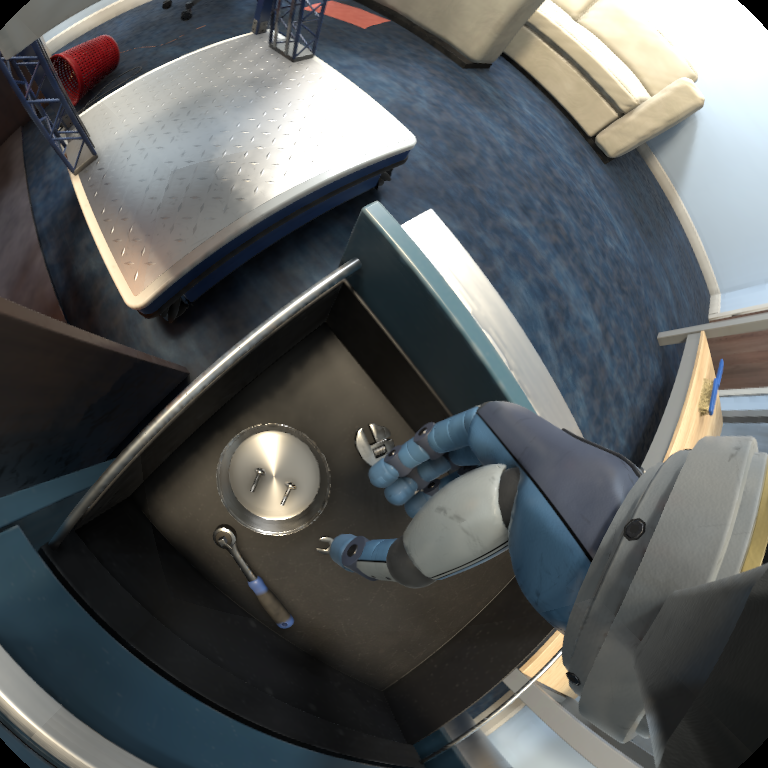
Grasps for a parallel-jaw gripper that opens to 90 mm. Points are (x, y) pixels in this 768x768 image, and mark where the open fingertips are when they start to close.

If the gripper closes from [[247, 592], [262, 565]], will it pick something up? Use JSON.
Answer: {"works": false, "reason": "blocked"}

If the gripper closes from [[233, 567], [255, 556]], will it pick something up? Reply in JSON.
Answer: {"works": true}

